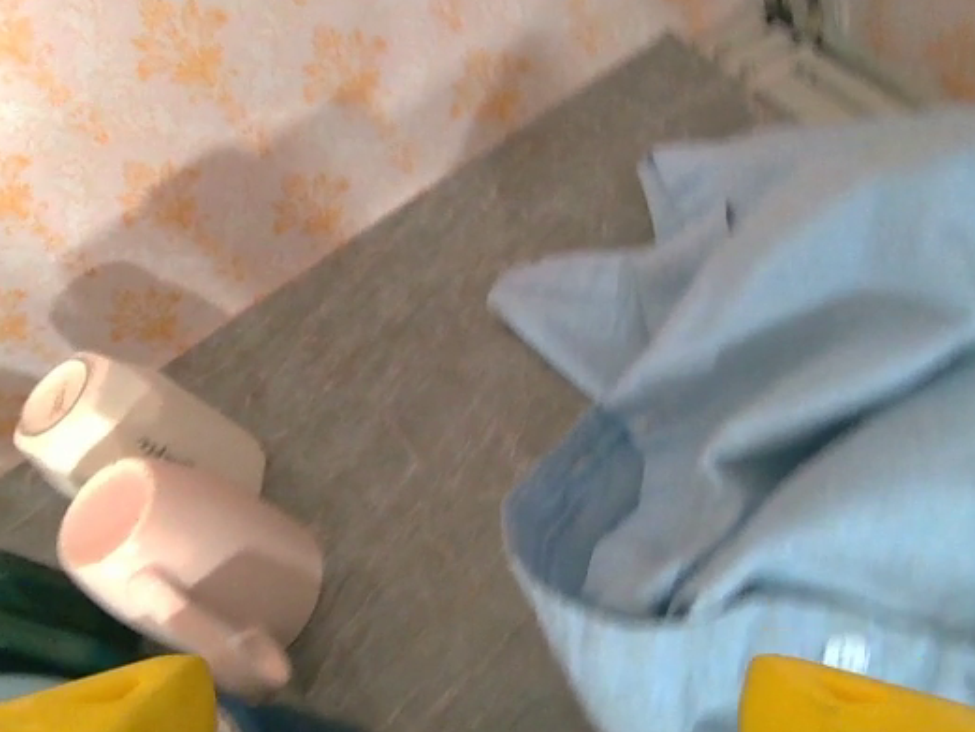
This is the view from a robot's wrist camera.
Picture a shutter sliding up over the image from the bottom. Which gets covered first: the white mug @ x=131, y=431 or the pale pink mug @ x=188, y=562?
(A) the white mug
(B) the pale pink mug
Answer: B
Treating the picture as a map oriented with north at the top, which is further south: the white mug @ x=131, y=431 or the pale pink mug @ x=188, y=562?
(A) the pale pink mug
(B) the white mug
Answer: A
